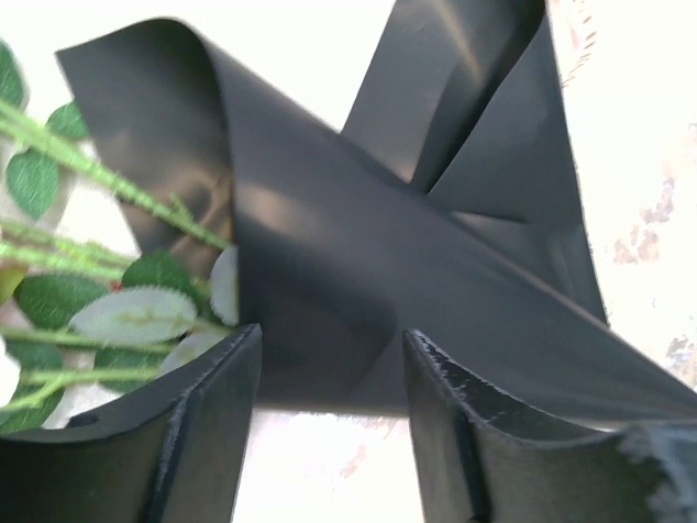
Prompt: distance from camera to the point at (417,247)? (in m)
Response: I'd estimate 0.173 m.

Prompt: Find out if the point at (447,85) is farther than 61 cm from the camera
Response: No.

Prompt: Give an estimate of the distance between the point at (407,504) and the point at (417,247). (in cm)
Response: Around 15.3 cm.

